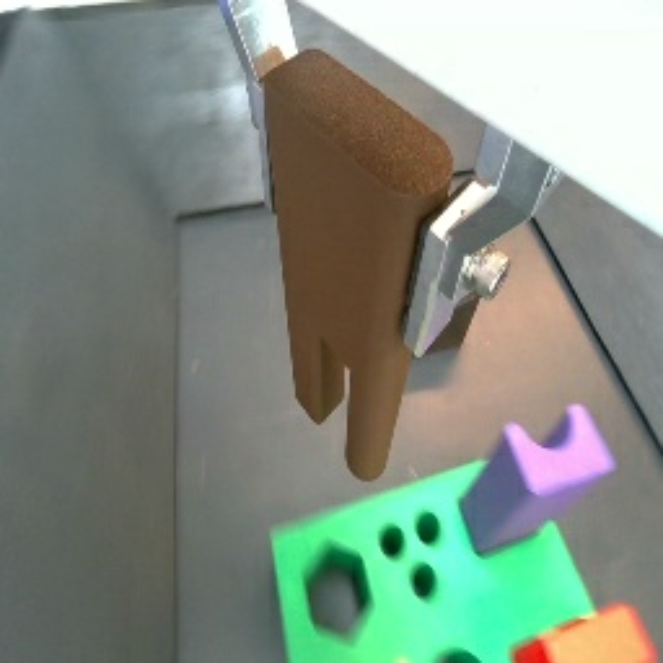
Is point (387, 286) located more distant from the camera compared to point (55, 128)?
No.
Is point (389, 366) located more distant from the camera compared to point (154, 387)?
No.
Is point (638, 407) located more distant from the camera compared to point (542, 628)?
Yes.
